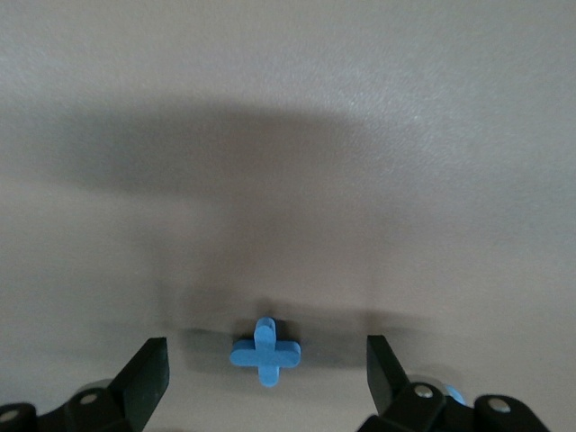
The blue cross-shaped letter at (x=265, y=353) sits 2 cm from the gripper's fingertips.
